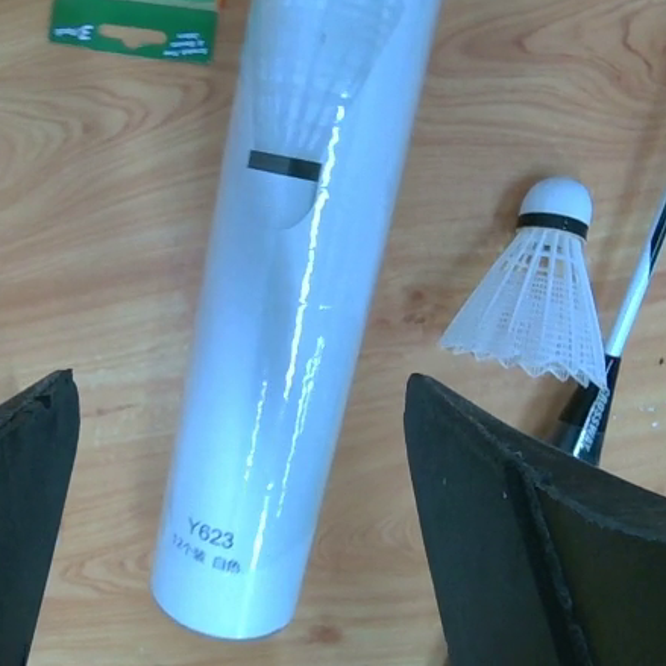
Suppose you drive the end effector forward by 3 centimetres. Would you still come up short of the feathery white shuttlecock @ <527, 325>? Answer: Yes.
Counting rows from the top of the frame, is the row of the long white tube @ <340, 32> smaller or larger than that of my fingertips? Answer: The row number is smaller for the long white tube @ <340, 32>.
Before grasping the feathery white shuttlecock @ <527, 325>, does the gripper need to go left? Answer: No.
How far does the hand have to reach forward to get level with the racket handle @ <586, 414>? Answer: Something like 5.5 centimetres.
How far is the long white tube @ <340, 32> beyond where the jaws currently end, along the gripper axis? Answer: 11.6 centimetres ahead.
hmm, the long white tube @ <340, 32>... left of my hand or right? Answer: Looks like right.
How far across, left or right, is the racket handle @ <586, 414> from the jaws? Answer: 14.1 centimetres to the right.
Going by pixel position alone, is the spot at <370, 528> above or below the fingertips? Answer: The spot at <370, 528> appears below the fingertips in the image.
